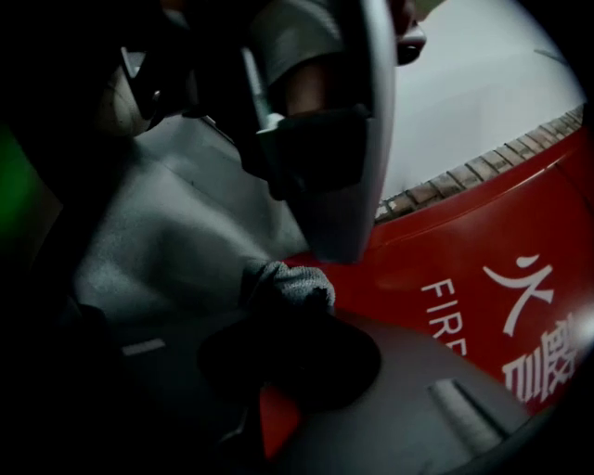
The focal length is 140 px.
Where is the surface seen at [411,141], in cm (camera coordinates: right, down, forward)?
(23.9, -18.8, 20.7)

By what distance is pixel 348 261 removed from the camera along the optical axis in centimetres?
8.3

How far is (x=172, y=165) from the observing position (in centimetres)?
14.4

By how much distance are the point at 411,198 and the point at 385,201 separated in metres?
0.07

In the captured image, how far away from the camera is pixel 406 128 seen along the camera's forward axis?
191 millimetres

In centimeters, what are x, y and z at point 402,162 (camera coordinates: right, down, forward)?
(23.7, -15.5, 24.6)

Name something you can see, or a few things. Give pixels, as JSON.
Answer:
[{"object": "crumpled grey cloth", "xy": [289, 284]}]

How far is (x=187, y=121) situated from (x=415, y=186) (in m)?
0.51

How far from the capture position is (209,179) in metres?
0.18

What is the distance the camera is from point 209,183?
0.594 ft

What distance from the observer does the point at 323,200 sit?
4.7 cm

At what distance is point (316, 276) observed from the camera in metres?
0.09

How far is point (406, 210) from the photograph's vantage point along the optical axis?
0.28 metres
